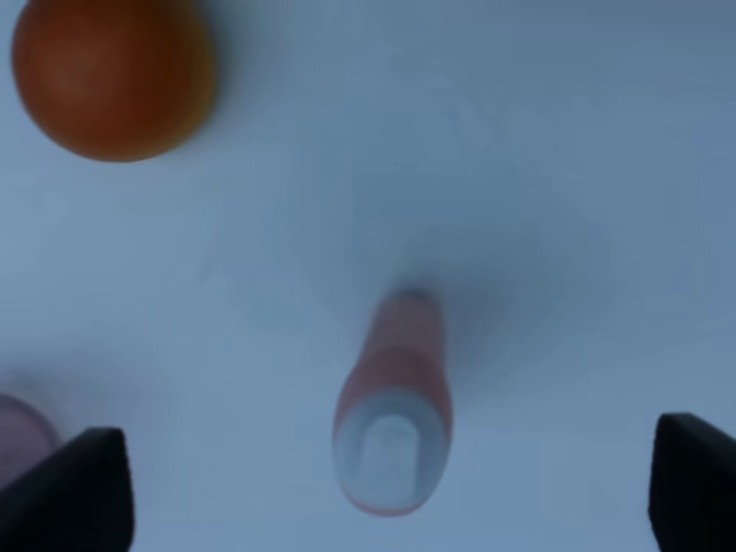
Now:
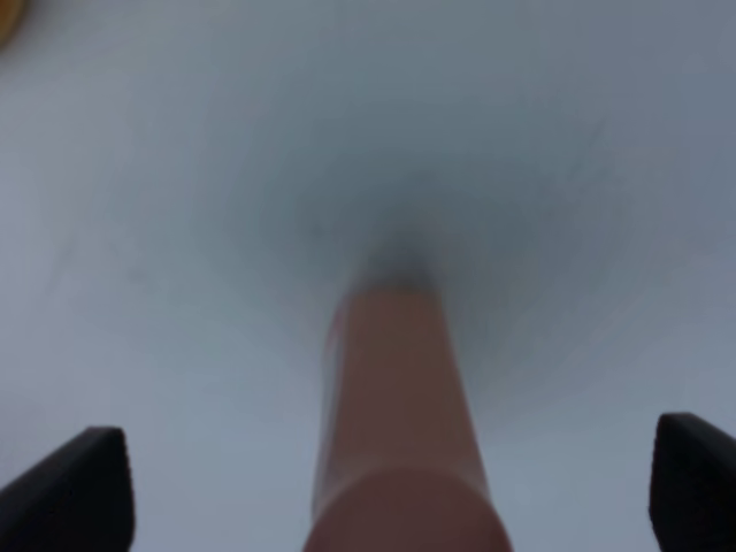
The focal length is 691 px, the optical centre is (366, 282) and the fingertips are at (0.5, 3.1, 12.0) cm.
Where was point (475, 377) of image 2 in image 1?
[461, 368]
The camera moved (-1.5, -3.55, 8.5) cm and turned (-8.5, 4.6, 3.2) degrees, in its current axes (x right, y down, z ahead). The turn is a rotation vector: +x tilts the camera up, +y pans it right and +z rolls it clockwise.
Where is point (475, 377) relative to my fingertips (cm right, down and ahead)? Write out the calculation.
Match in image 1: (461, 368)
Lens distortion: small
Without the rotation = (461, 368) rotated by (8.5, -4.6, -3.2) degrees = (406, 261)
Parallax in y = 261 - 377 = -116 px
Pixels from centre = 261 - 282 = -21 px
Depth = (focal length × move down - pixels from centre × move ahead) / parallax = (691 × (-3.55) - (-21) × 8.5) / (-116) = (-2453.05 - (-178.5)) / (-116) = -2274.55 / (-116) = 19.6 cm
Right of the camera = (x - centre x) × depth / focal length = (475 - 366) × 19.6 / 691 = 3.1 cm
Down from the camera = (y - centre y) × depth / focal length = (377 - 282) × 19.6 / 691 = 2.7 cm
Offset = (right, down, depth) - fingertips = (3.1, 2.7, 19.6) - (0.5, 3.1, 12.0) = (2.6, -0.4, 7.6) cm
Would closing now pinch that exact spot? no
